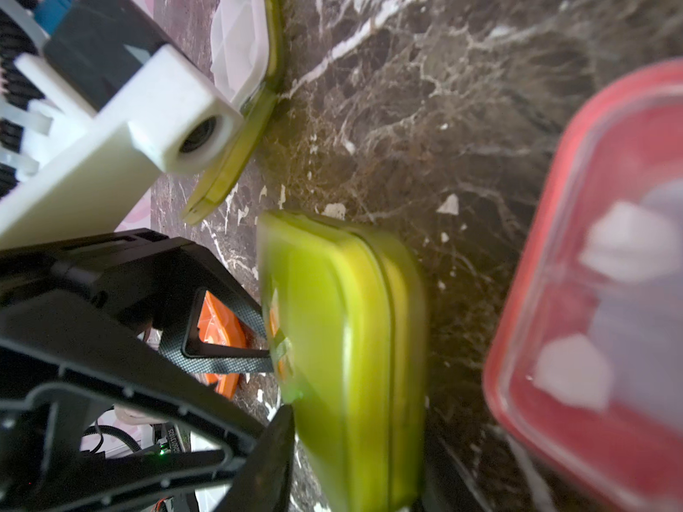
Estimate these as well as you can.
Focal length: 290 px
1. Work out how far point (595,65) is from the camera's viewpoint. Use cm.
6.3 cm, roughly.
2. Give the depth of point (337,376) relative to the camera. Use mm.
Point (337,376) sits about 69 mm away.
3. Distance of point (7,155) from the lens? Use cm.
That's 9.8 cm.
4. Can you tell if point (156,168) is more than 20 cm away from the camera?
no
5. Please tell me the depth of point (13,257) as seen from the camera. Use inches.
I'd say 3.6 in.
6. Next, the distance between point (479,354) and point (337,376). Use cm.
~4.4 cm
